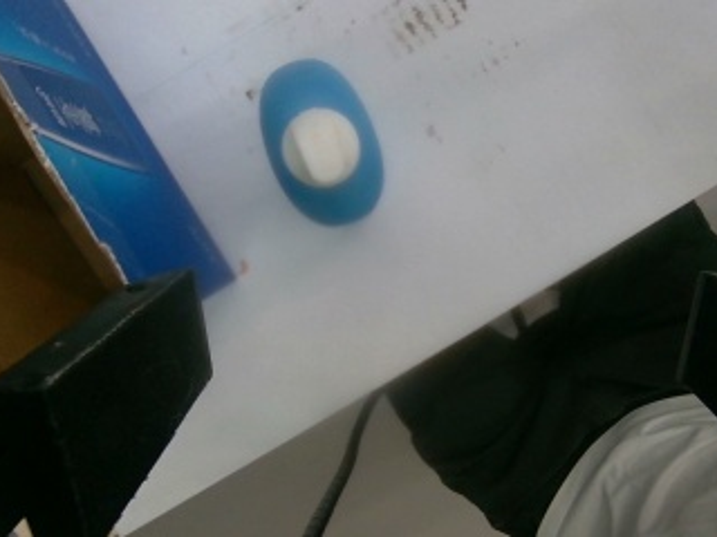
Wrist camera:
Input: Identify whichever of point x=28, y=323 and the white cap at x=319, y=146 lies farther from the camera. Answer in JSON.
Output: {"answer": "point x=28, y=323"}
Input: Identify whichever of point x=632, y=61 and point x=650, y=256 lies farther from the camera. Answer in JSON.
Output: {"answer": "point x=650, y=256"}
Input: Identify whichever of point x=518, y=146 and point x=395, y=491 lies farther from the camera. Answer in JSON.
Output: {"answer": "point x=395, y=491"}
Input: Identify whichever of point x=673, y=484 and point x=151, y=182 lies farther from the camera. Answer in JSON.
Output: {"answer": "point x=673, y=484"}
